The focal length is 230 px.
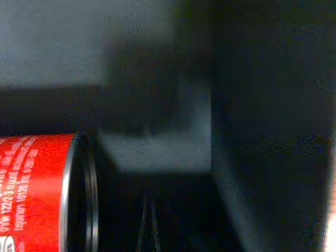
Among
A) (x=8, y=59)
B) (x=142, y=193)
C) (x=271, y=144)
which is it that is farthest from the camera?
(x=142, y=193)

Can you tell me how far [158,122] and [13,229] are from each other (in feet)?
0.26

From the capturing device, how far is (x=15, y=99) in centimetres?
10.7

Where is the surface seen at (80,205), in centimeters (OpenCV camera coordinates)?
(-4.1, 3.8, 10.4)

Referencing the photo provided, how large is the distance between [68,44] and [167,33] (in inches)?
1.97

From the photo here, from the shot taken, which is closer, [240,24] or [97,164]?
[240,24]

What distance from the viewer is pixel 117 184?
125mm

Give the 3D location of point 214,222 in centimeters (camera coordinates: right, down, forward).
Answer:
(2.7, 5.7, 13.6)

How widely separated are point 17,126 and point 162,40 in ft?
0.29

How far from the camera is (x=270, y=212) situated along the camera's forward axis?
8.3 centimetres

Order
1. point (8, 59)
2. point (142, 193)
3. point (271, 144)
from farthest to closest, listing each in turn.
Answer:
point (142, 193) → point (8, 59) → point (271, 144)

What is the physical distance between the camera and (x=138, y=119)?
4.79 inches

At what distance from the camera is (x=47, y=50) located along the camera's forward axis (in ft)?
0.35

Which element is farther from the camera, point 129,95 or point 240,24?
point 129,95

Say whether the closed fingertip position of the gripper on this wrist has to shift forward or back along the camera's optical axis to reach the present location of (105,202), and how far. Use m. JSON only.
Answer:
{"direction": "forward", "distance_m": 0.030}

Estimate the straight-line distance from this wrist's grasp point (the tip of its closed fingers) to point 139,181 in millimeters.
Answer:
33

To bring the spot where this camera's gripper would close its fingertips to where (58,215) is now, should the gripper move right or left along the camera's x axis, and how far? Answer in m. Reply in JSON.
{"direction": "left", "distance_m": 0.024}

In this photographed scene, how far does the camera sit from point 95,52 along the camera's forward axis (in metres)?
0.11

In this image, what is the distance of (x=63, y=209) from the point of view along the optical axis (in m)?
0.07

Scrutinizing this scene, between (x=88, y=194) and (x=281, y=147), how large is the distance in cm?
8.7

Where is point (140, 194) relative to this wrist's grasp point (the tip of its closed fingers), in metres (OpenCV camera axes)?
(-0.006, 0.005, 0.033)

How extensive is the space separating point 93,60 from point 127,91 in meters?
0.02

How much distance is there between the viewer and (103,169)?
12.2cm

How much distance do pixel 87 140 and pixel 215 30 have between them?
85 mm

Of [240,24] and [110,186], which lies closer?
[240,24]

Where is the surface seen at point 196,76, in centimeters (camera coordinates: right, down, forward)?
(1.5, -2.7, 12.4)

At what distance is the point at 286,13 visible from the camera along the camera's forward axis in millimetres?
69
